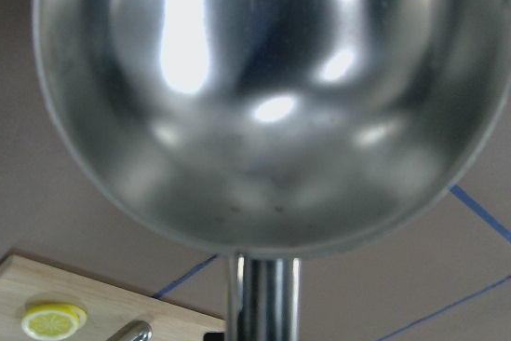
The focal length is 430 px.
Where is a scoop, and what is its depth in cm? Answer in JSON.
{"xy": [274, 78], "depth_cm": 11.9}
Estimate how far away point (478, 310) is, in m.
0.675
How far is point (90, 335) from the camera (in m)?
0.530
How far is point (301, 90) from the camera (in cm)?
11.9
